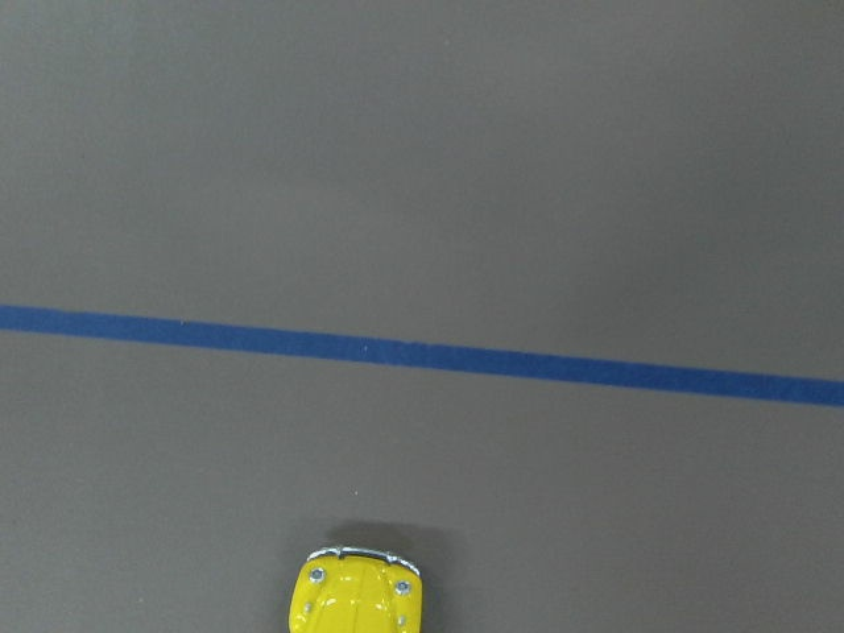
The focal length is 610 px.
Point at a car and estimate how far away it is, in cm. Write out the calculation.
Position in the image: (352, 590)
Edge pixels: (294, 589), (421, 589)
Apparent size = 421 - 294 = 127 px
Physical size: about 4.6 cm
Distance = focal length * physical size / apparent size = 610 * 4.6 / 127 = 22.1 cm
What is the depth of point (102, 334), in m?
0.243
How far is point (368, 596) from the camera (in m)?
0.221
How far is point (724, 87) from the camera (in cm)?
24.3
